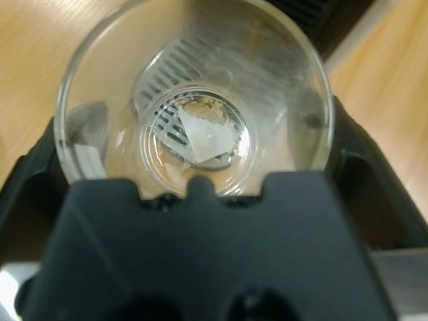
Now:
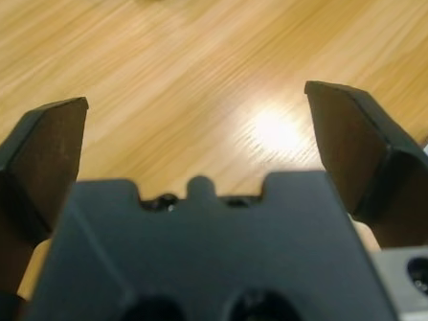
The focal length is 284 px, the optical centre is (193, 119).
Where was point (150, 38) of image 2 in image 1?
hidden
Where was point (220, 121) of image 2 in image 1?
out of view
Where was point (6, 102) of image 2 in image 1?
out of view
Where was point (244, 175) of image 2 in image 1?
out of view
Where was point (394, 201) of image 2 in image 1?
on the gripper
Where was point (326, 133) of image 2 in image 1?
on the gripper
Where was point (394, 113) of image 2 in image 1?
out of view
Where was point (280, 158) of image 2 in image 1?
out of view
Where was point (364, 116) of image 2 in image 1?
on the gripper
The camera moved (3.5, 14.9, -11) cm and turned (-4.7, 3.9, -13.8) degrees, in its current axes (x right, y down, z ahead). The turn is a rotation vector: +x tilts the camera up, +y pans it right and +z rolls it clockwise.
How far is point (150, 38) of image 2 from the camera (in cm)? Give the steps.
Same point in image 1: hidden, so can't triangulate
Depth ≈ 28.8 cm
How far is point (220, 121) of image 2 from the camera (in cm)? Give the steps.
Same point in image 1: out of view, so can't triangulate
Depth ≈ 27.7 cm
